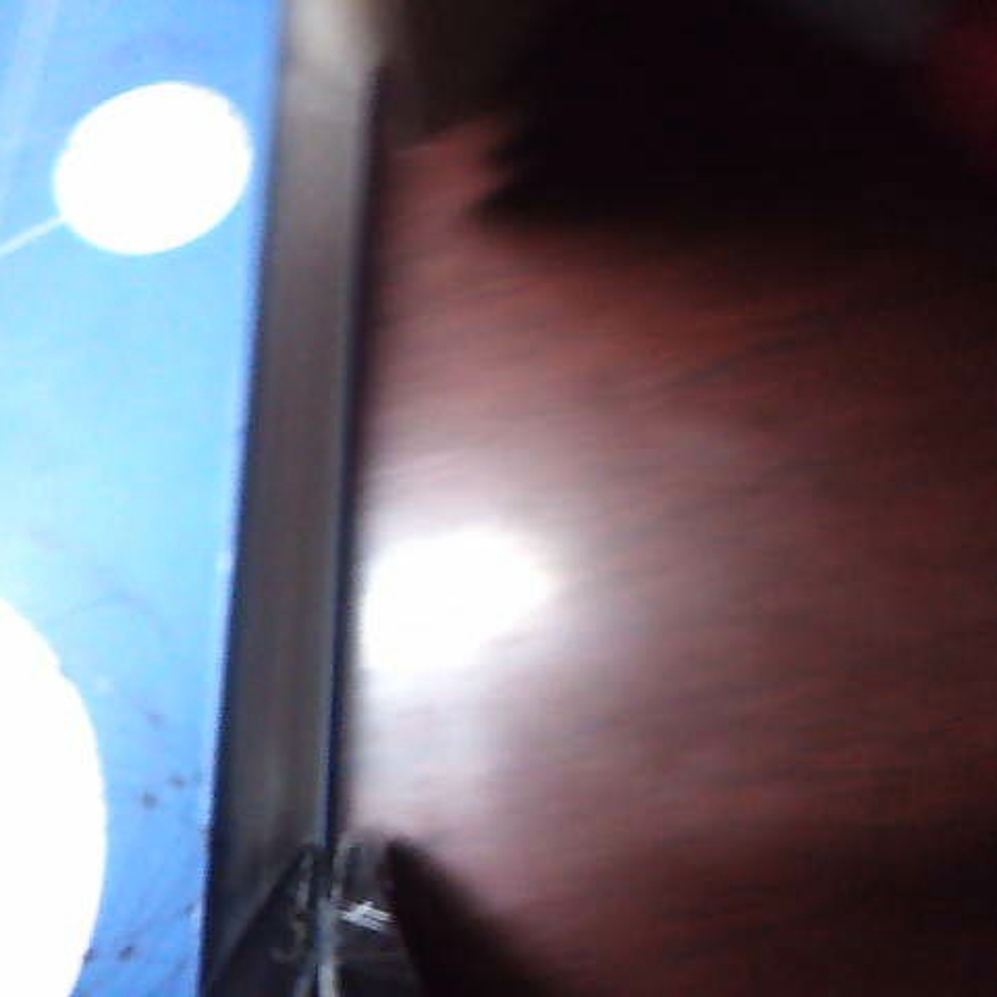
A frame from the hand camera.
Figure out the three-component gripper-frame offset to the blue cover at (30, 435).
1.4 inches to the left, 1.2 inches up, 1.4 inches forward
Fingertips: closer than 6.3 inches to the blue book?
Yes
